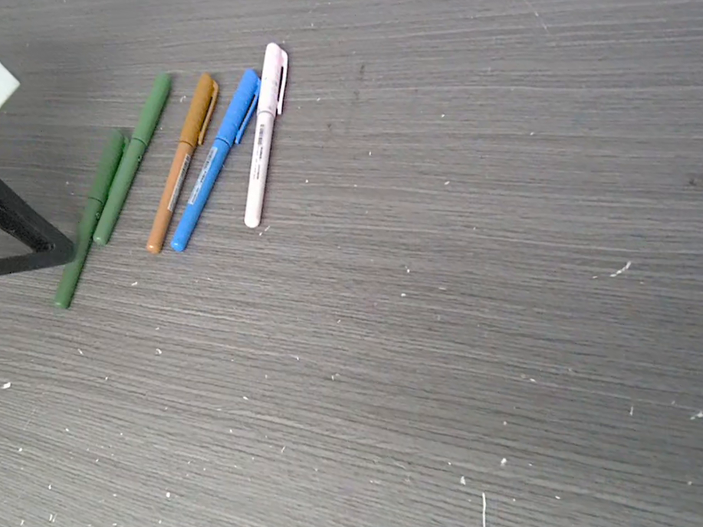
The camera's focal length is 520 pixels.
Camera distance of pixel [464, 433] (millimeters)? About 269 mm.
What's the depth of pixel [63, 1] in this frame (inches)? Roughly 19.9 in.
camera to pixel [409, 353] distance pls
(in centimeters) 29.1 cm.
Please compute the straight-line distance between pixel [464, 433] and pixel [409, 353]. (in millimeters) They're about 48 mm apart.
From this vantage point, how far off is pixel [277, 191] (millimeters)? Its depth is about 353 mm.
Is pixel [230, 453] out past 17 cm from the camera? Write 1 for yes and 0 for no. 1
